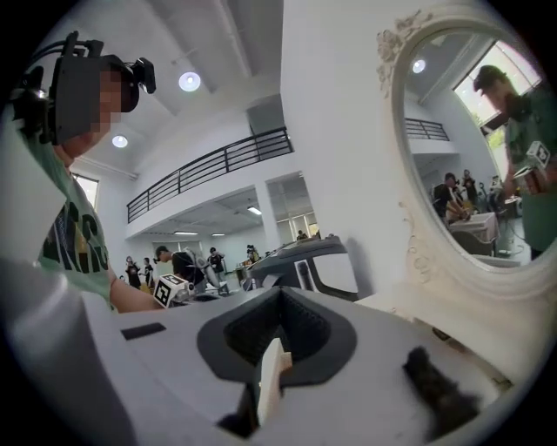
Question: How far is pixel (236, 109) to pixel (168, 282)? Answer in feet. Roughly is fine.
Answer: ~16 ft.

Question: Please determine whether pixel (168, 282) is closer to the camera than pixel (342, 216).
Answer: Yes.

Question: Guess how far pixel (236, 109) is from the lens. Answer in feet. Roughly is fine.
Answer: ~10 ft.

